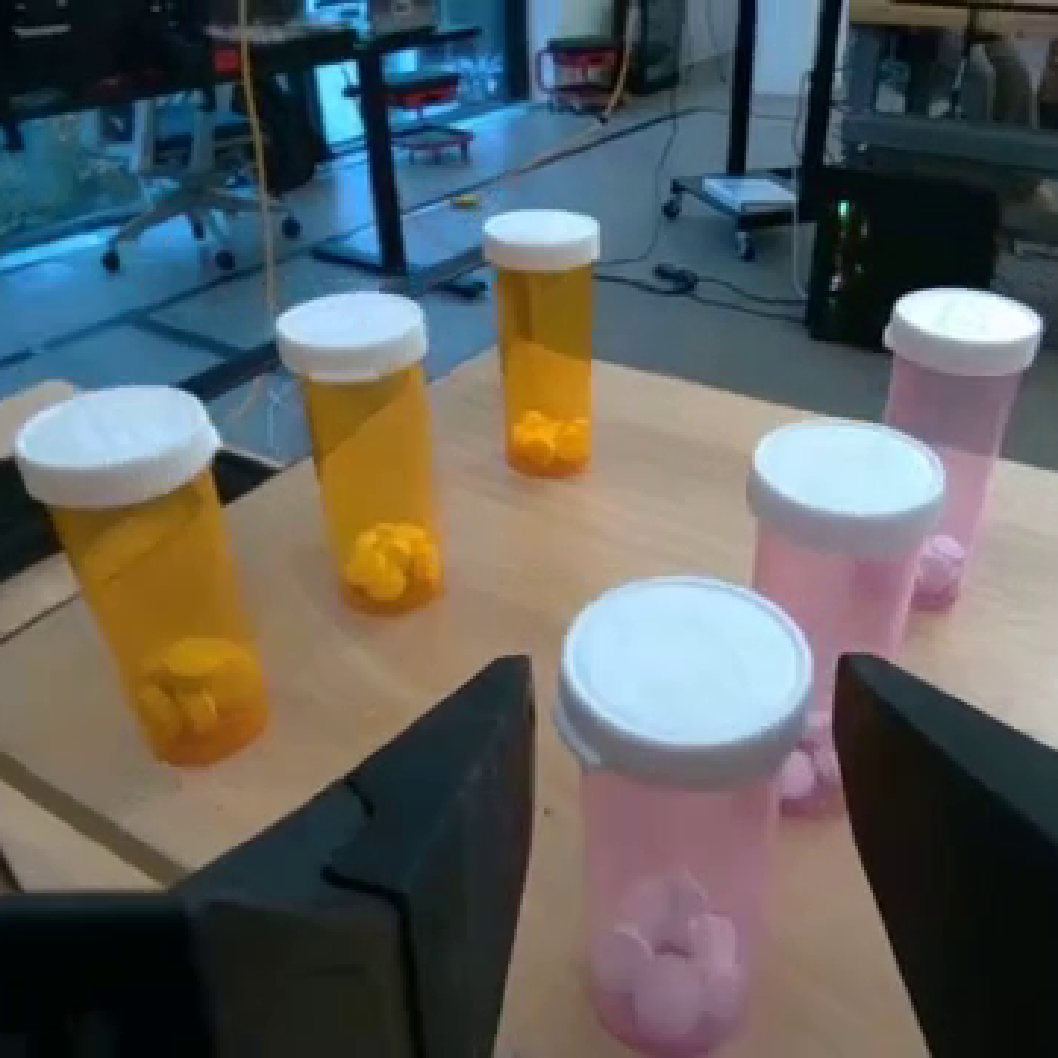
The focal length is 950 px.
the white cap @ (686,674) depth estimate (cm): 10.1
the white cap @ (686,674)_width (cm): 2.6
